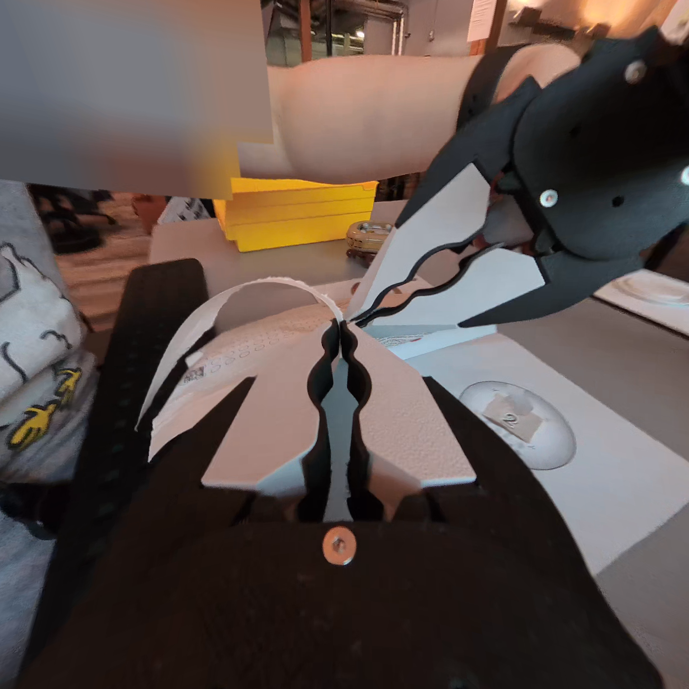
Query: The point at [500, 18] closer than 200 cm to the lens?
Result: No
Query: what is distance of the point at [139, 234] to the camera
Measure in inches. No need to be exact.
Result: 106 in
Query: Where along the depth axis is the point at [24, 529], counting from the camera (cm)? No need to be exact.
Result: 18 cm
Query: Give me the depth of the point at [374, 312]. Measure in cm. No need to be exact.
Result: 16 cm
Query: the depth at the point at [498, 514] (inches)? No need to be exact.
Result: 2 in
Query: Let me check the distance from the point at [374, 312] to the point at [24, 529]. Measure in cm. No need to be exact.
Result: 25 cm
